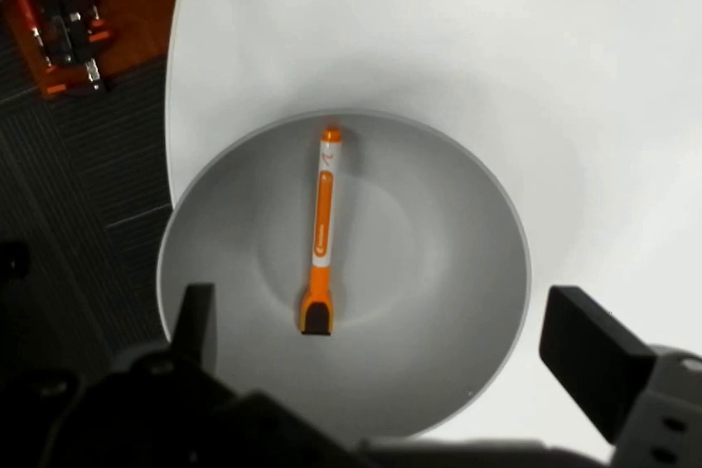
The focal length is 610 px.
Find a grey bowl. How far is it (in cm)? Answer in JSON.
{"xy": [432, 254], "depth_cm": 33.6}
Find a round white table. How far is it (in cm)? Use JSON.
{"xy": [607, 104], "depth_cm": 30.8}
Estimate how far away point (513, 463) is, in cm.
9.2
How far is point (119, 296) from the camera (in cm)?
116.9
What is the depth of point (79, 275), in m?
1.158
